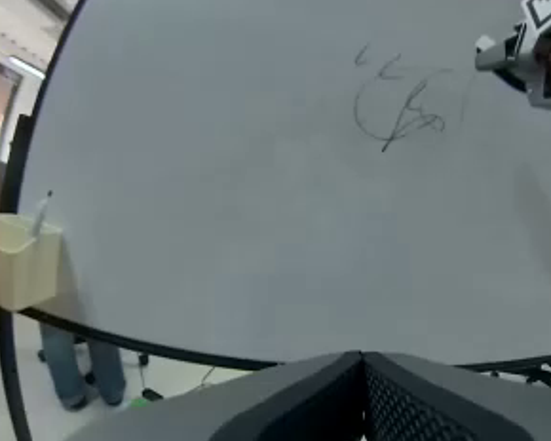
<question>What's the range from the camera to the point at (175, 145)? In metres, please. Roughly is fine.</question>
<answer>0.43 m</answer>
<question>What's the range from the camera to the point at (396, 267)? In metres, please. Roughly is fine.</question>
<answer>0.41 m</answer>
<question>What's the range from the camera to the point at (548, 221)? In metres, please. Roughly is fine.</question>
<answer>0.39 m</answer>
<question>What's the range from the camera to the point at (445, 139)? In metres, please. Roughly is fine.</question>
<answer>0.41 m</answer>
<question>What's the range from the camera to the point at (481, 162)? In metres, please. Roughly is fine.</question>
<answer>0.40 m</answer>
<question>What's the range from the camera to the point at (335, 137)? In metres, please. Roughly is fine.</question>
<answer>0.42 m</answer>
